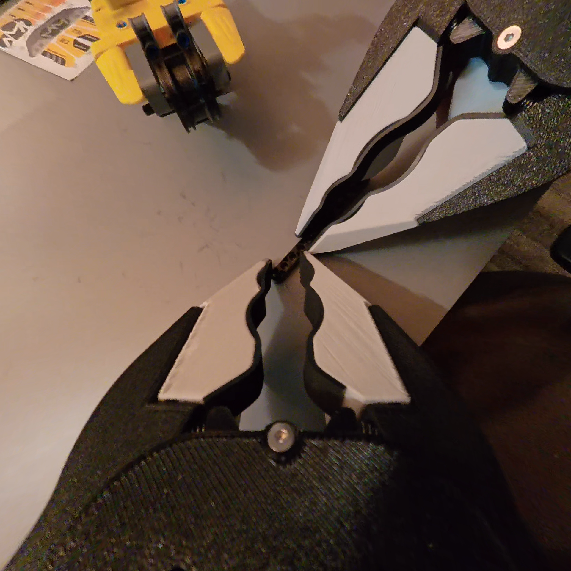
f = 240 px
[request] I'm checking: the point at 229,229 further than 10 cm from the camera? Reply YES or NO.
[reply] YES
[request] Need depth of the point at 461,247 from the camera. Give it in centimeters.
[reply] 15.8
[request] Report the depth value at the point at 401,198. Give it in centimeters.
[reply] 11.1
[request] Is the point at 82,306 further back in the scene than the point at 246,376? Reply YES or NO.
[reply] YES
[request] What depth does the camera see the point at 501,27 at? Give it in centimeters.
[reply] 8.0
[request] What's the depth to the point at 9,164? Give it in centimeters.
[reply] 18.7
